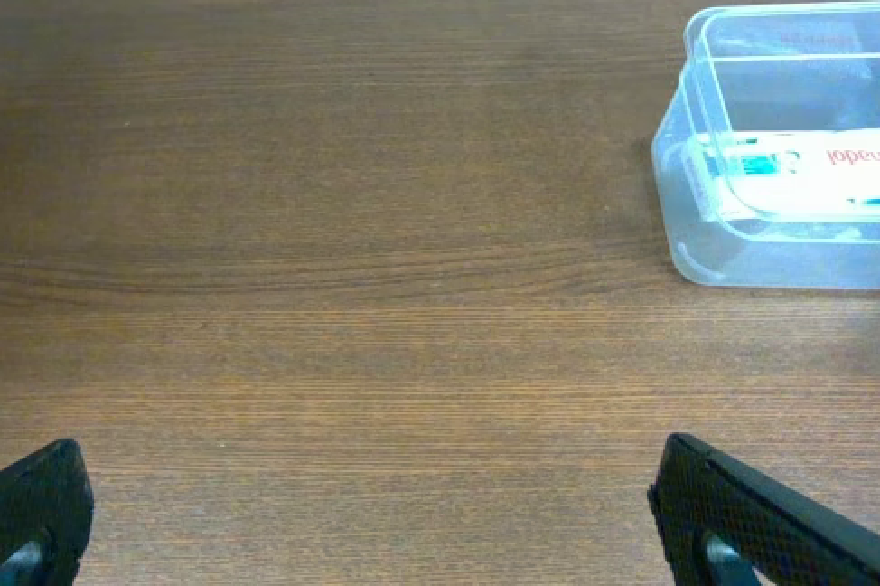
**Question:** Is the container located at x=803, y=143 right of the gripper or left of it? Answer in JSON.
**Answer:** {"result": "right"}

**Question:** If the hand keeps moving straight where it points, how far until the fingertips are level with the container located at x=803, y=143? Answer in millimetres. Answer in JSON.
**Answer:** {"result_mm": 273}

